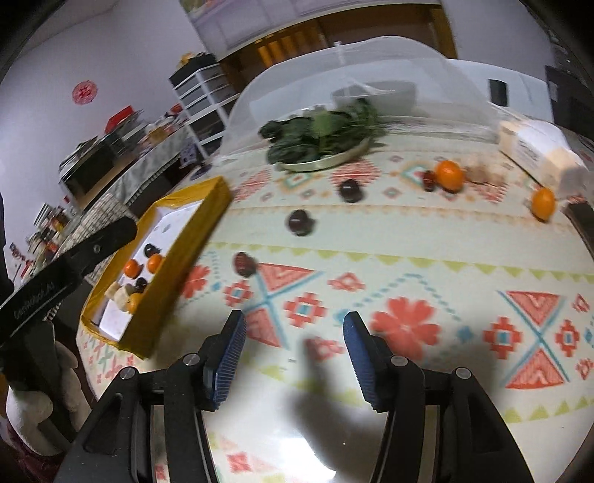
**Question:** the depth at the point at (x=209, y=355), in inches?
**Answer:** 3.1 in

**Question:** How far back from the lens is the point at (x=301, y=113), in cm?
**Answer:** 51.4 cm

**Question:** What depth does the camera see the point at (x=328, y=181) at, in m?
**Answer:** 0.309 m

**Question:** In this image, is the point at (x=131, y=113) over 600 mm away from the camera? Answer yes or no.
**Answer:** yes

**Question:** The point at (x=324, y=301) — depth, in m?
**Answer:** 0.189 m

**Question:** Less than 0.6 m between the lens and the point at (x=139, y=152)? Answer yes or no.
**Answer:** no

